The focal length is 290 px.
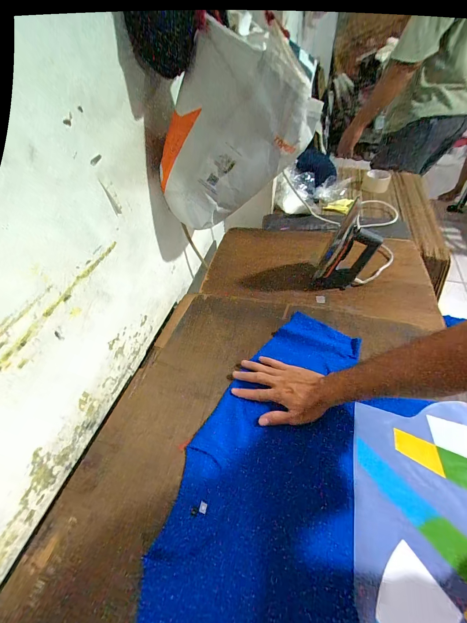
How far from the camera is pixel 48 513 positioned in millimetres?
442

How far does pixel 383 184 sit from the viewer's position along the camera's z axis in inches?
43.01

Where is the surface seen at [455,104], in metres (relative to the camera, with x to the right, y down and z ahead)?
(0.959, -0.891, 1.266)

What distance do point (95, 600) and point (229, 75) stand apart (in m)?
0.766

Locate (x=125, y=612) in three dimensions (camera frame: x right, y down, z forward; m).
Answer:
(-0.133, 0.371, 0.363)

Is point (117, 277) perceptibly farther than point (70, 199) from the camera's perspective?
Yes

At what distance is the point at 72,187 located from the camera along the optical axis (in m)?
0.394

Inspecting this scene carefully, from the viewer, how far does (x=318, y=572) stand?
1.280 feet

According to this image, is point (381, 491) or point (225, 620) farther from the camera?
point (381, 491)

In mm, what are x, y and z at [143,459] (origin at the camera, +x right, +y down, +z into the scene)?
(-151, 248, 492)

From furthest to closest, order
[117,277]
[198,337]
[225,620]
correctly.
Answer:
[198,337]
[117,277]
[225,620]

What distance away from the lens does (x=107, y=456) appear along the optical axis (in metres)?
0.500

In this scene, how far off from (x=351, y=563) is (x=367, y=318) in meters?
0.456

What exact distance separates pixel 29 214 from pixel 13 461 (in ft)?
1.056

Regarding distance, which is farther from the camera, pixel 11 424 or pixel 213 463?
pixel 213 463

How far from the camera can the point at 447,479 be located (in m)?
0.440

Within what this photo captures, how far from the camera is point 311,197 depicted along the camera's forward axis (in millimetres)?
993

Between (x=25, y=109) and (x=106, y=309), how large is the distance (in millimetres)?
289

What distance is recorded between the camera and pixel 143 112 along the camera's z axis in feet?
1.666

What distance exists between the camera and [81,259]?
436mm

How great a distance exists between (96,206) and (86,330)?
193mm

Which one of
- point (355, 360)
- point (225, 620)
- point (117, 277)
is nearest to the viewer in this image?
point (225, 620)

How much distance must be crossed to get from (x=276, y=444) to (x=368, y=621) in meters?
0.222
